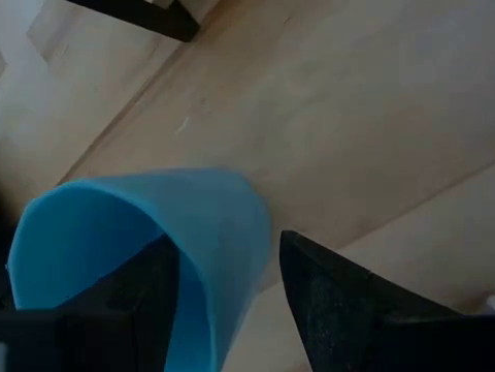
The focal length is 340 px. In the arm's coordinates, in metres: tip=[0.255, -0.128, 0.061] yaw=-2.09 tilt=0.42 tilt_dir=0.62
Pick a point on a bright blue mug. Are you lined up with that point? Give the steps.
Bright blue mug: at (179, 238)
Going straight down, the gripper lands at: (234, 247)
Offset right in the picture ~ -0.010 m
Offset up in the picture ~ 0.008 m
Picture right, in the arm's axes = (cos(yaw), sin(yaw)) = (cos(-2.09), sin(-2.09)) = (-0.496, -0.868)
Picture up, in the arm's axes = (-sin(yaw), cos(yaw)) = (0.868, -0.496)
Move = offset right * picture right + offset up * picture up = -0.010 * (-0.496, -0.868) + 0.008 * (0.868, -0.496) = (0.012, 0.005) m
New position = tip + move = (0.255, -0.128) + (0.012, 0.005) = (0.267, -0.123) m
Length of the move = sqrt(0.012**2 + 0.005**2) = 0.013 m
Lined up (within 0.02 m)? 0.013 < 0.02, so yes
